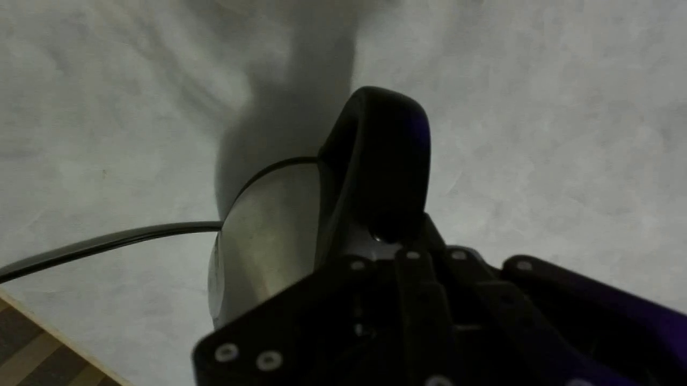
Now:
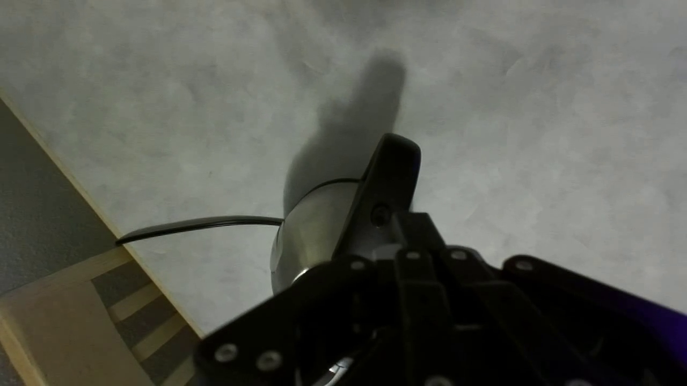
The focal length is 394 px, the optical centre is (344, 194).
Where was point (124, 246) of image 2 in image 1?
out of view
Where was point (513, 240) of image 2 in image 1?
[504, 208]
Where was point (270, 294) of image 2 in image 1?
[220, 319]
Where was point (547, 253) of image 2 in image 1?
[542, 217]
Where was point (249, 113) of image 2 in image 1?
[148, 82]
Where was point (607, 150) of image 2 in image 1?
[601, 89]
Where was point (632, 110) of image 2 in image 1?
[626, 37]
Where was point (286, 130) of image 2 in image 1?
[205, 100]
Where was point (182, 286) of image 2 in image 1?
[90, 329]
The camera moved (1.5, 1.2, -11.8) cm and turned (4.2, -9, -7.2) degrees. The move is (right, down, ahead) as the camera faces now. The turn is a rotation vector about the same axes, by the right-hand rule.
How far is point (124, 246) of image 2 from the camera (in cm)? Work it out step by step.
Same point in image 1: out of view, so can't triangulate
Estimated depth ≈ 53.5 cm
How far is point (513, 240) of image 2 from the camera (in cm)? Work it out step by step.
Same point in image 1: (504, 208)
Lens distortion: small
Without the rotation = (504, 208) rotated by (-4.2, 9, 7.2) degrees = (578, 265)
Shift in x = 578 - 513 = 65 px
Pixels from centre = 578 - 344 = 234 px
Depth = (focal length × move right - pixels from centre × move ahead) / shift = (394 × 1.5 - 234 × (-11.8)) / 65 = (591 - (-2761.2)) / 65 = 3352.2 / 65 = 51.6 cm
